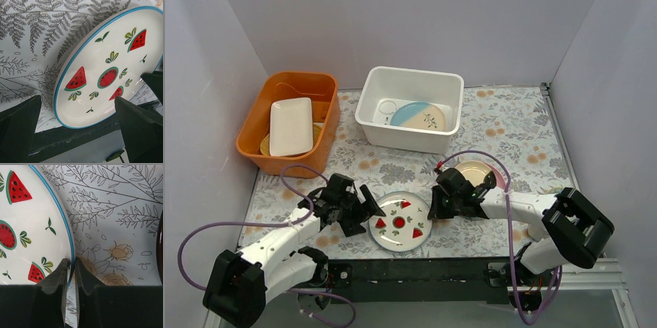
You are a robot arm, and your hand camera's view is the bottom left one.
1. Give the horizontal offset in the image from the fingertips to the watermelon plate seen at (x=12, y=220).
2.8 inches left
